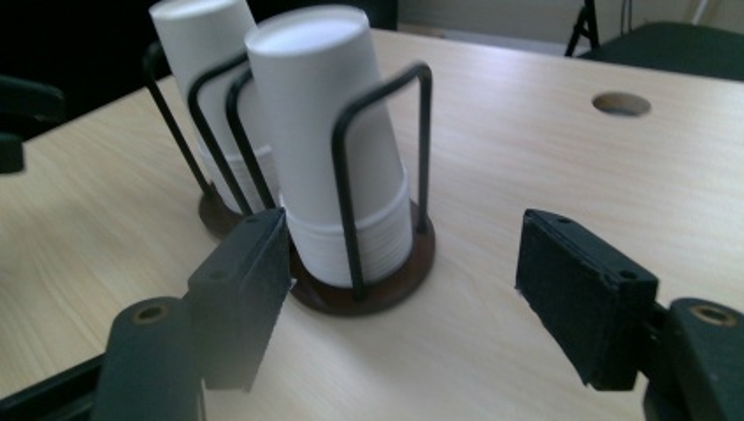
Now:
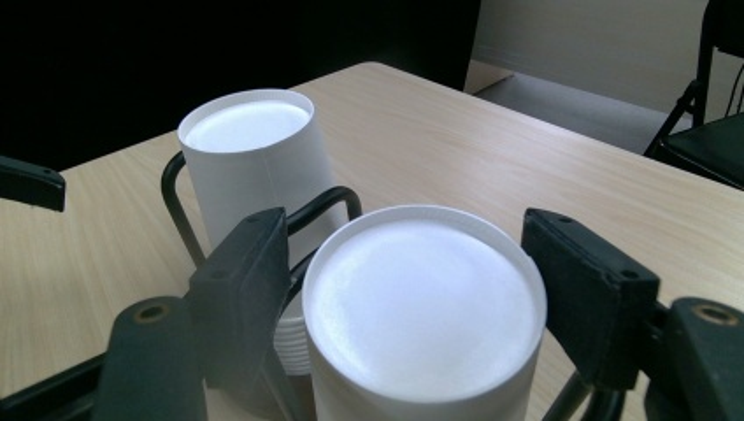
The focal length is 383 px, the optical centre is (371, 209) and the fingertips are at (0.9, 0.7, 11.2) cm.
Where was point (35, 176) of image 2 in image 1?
[37, 89]
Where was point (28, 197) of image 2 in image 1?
[33, 113]
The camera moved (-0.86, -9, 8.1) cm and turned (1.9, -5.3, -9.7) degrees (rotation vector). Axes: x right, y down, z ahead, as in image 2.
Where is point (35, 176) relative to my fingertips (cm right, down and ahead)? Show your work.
In image 1: (37, 89)
Lens distortion: small
With the camera's turn undone = (37, 89) rotated by (-1.9, 5.3, 9.7) degrees = (119, 63)
Shift in y = 63 − 176 = -113 px
Pixels from centre = 63 − 209 = -146 px
Depth = (focal length × move down − pixels from centre × move ahead) / shift = (383 × (-9) − (-146) × 8.1) / (-113) = (-3447 − (-1182.6)) / (-113) = -2264.4 / (-113) = 20.0 cm
Right of the camera ≈ -17.7 cm
Down from the camera ≈ -1.8 cm
From the fingertips = (right, down, depth) − fingertips = (-17.7, -1.8, 20.0) − (0.9, 0.7, 11.2) = (-18.6, -2.5, 8.8) cm
Between the fingers? no
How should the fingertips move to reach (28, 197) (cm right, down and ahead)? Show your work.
In image 1: (33, 113)
Lens distortion: small
With the camera's turn undone = (33, 113) rotated by (-1.9, 5.3, 9.7) degrees = (112, 84)
Shift in y = 84 − 197 = -113 px
Pixels from centre = 84 − 209 = -125 px
Depth = (focal length × move down − pixels from centre × move ahead) / shift = (383 × (-9) − (-125) × 8.1) / (-113) = (-3447 − (-1012.5)) / (-113) = -2434.5 / (-113) = 21.5 cm
Right of the camera ≈ -19.4 cm
Down from the camera ≈ -0.7 cm
From the fingertips = (right, down, depth) − fingertips = (-19.4, -0.7, 21.5) − (0.9, 0.7, 11.2) = (-20.3, -1.4, 10.3) cm
Between the fingers? no
